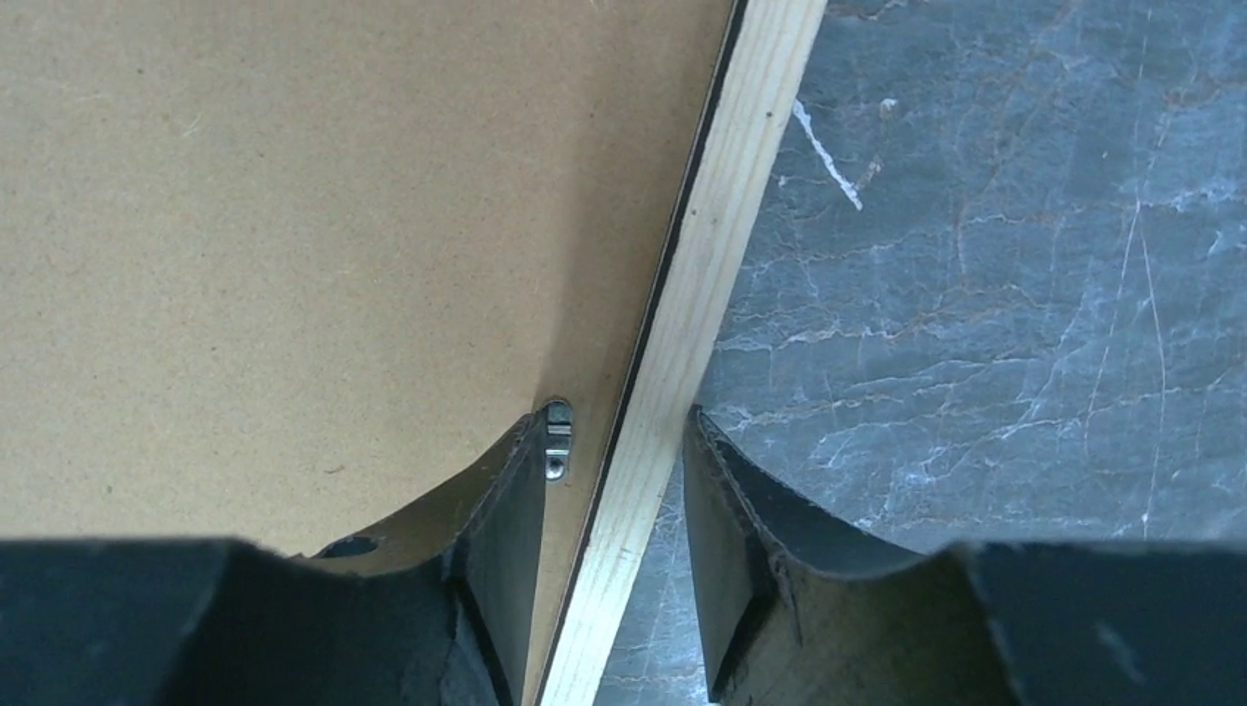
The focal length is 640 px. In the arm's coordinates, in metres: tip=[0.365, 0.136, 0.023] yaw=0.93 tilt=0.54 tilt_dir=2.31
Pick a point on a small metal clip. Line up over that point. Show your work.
Small metal clip: at (556, 408)
Spot straight below the gripper: (613, 425)
Gap right in the image: about -0.013 m
Gap up in the image: about 0.004 m
Image right, in the arm's axes = (cos(yaw), sin(yaw)) = (cos(0.93), sin(0.93)) = (0.598, 0.802)
Image up, in the arm's axes = (-sin(yaw), cos(yaw)) = (-0.802, 0.598)
Move = gap right * image right + gap up * image up = -0.013 * (0.598, 0.802) + 0.004 * (-0.802, 0.598) = (-0.011, -0.008) m
Goal = tip + move = (0.365, 0.136) + (-0.011, -0.008) = (0.354, 0.128) m
Length of the move = sqrt((-0.011)^2 + (-0.008)^2) = 0.014 m
Lined up before moving (within 0.02 m)? 0.014 < 0.02, so yes
